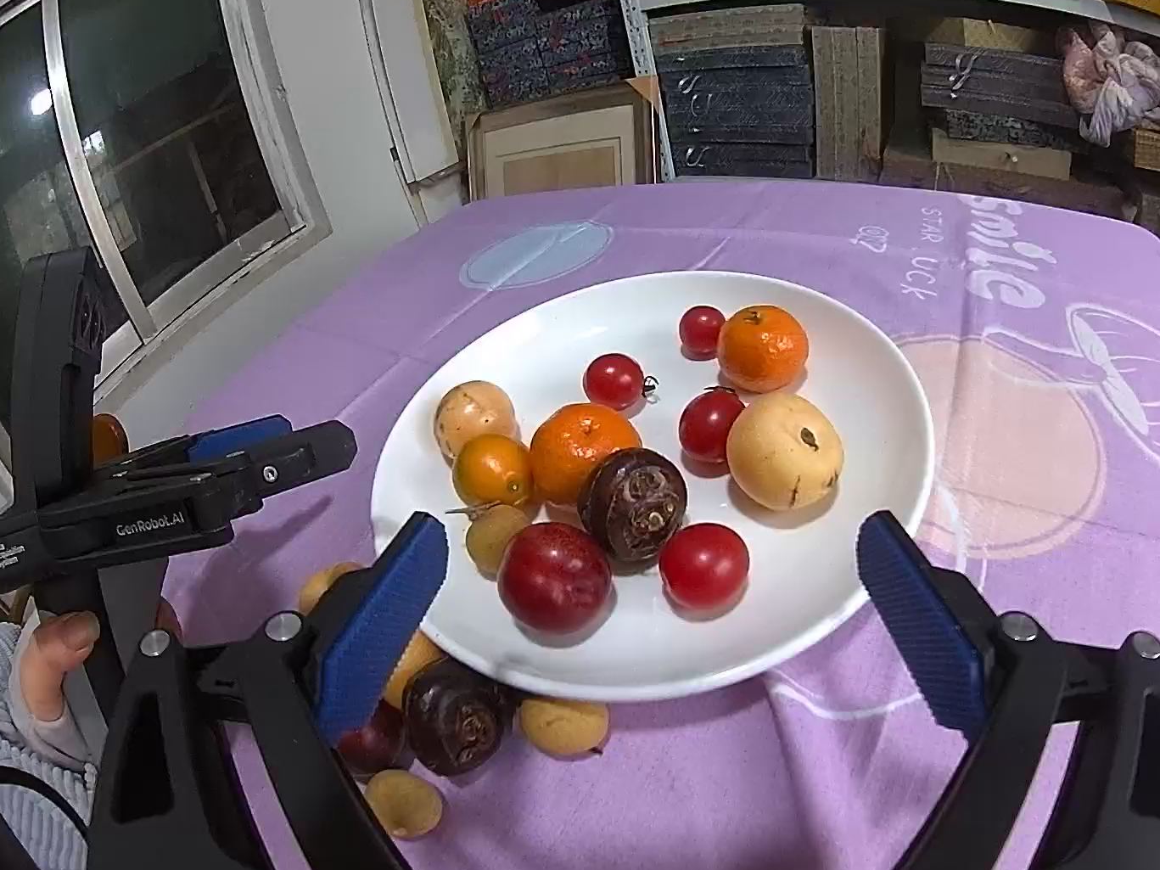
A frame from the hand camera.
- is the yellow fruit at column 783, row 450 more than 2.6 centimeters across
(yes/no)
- Yes
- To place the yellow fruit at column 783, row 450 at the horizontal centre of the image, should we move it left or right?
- Left
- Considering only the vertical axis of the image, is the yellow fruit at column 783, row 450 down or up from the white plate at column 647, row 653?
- Up
